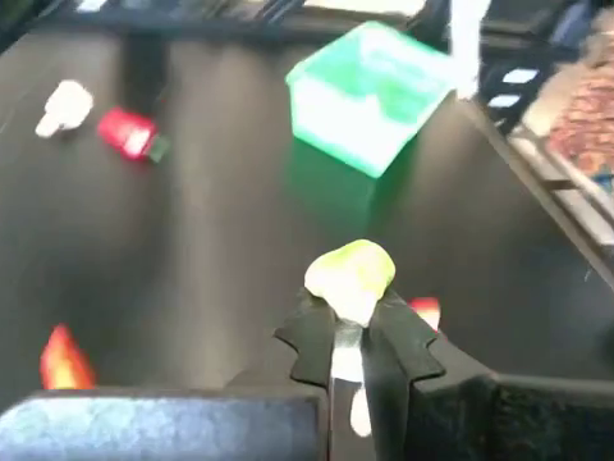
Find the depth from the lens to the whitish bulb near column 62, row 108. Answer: around 31.9 centimetres
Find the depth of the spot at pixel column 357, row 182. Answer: around 34.6 centimetres
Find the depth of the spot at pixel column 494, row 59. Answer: around 57.9 centimetres
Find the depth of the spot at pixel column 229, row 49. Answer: around 44.4 centimetres
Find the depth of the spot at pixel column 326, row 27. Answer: around 49.6 centimetres
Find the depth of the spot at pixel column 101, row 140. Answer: around 31.7 centimetres
